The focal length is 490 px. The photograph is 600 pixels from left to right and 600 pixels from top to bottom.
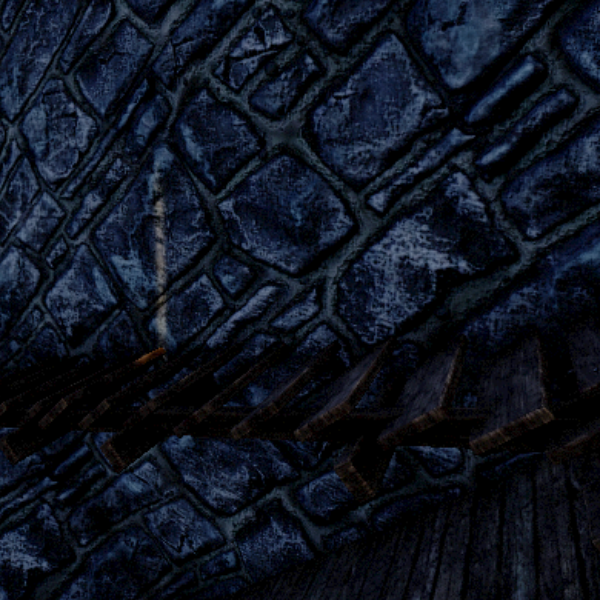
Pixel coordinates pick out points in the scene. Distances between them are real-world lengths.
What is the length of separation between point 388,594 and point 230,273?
221 cm

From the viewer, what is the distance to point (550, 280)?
2773mm

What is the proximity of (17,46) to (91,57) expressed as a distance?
0.81 meters

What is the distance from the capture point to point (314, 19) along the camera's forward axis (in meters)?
2.88

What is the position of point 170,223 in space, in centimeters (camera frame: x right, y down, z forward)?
(-99, -58, 363)

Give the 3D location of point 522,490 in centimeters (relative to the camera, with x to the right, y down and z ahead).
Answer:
(123, 106, 290)

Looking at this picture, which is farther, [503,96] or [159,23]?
[159,23]

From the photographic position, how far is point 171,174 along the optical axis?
3517mm

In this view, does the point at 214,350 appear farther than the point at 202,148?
Yes

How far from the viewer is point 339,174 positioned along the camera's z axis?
3.06 meters

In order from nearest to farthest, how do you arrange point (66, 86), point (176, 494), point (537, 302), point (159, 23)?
point (537, 302) → point (159, 23) → point (66, 86) → point (176, 494)

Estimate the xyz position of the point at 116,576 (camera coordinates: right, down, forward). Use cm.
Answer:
(-174, 259, 453)

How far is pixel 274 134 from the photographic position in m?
3.15

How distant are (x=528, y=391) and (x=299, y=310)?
159cm

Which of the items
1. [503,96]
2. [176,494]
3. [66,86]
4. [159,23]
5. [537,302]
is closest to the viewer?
[503,96]

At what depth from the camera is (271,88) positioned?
3.08m

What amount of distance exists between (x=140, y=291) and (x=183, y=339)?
533 millimetres

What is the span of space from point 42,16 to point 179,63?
53.0 inches

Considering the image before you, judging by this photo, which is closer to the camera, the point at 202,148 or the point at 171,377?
the point at 202,148

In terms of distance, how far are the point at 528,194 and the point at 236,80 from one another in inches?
74.4

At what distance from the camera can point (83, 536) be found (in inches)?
178

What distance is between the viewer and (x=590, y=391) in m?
2.01

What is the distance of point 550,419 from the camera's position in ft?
6.44
